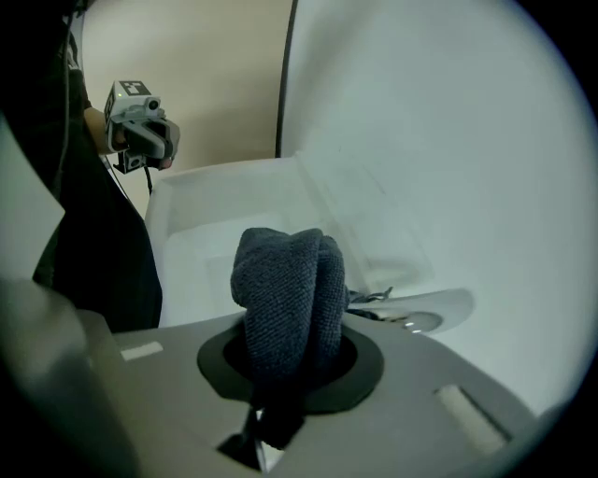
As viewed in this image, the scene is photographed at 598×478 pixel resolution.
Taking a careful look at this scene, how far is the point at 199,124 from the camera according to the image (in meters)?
0.460

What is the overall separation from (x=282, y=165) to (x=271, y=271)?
0.457m

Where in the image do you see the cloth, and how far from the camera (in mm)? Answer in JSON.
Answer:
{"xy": [286, 279], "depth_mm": 66}

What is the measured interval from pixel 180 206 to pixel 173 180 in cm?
9.9

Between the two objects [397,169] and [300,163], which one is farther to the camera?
[300,163]

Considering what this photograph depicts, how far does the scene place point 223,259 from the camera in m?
0.358

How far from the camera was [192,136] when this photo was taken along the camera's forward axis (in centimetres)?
48.5

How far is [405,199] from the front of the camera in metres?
0.194

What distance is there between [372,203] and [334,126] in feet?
0.722

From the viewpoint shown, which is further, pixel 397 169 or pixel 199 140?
pixel 199 140

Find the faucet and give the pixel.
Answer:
(411, 319)

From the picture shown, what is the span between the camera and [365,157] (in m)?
0.245

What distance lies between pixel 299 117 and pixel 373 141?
35.2 cm

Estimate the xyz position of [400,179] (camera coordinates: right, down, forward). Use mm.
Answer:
(171, -93, 193)

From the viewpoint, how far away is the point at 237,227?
1.214ft

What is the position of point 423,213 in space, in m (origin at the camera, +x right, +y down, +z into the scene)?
(0.192, -0.034, 0.169)

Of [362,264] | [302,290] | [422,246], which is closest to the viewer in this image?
[302,290]

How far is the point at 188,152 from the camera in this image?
529mm

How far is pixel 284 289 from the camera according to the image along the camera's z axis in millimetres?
64
